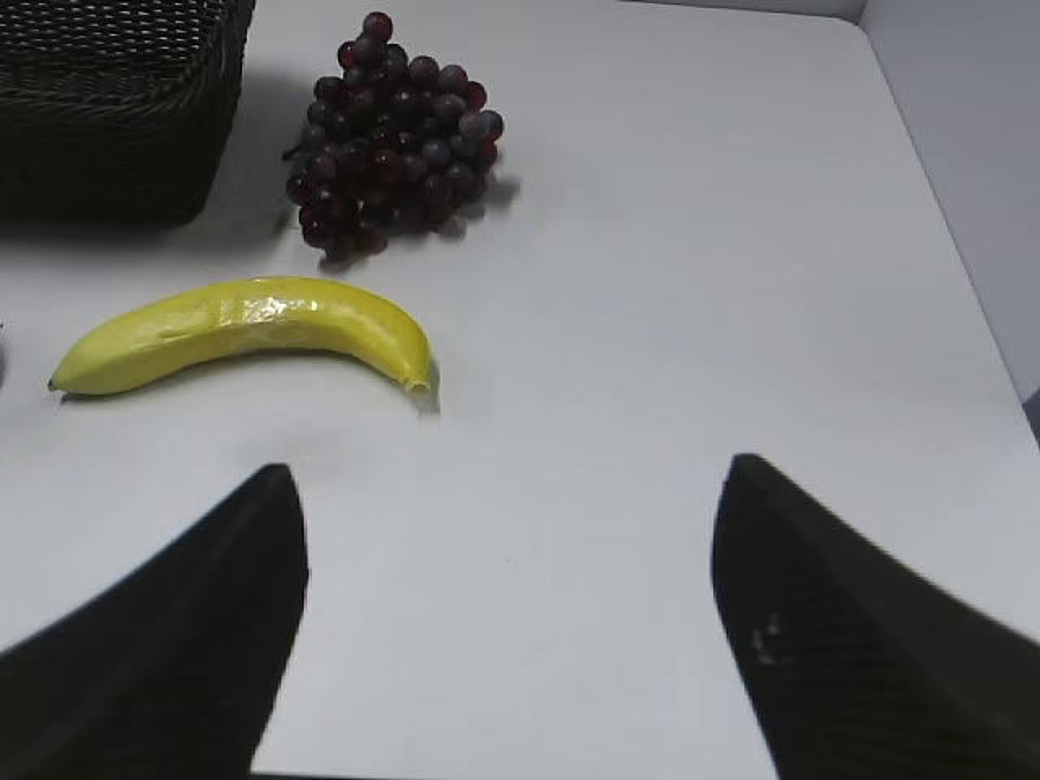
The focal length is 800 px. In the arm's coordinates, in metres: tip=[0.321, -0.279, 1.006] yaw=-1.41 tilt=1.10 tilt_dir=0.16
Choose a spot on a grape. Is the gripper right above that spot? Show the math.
Grape: at (392, 137)
Where the gripper would land: below the image
Gap right in the image ~ -0.068 m
Gap up in the image ~ 0.359 m
Image right, in the arm's axes = (cos(yaw), sin(yaw)) = (cos(-1.41), sin(-1.41)) = (0.160, -0.987)
Image up, in the arm's axes = (-sin(yaw), cos(yaw)) = (0.987, 0.160)
Move = gap right * image right + gap up * image up = -0.068 * (0.160, -0.987) + 0.359 * (0.987, 0.160) = (0.343, 0.125) m
Target = tip + move = (0.321, -0.279) + (0.343, 0.125) = (0.664, -0.154) m
Distance to move = sqrt(0.343**2 + 0.125**2) = 0.365 m
Lined up (within 0.02 m)? 0.365 >= 0.02, so no
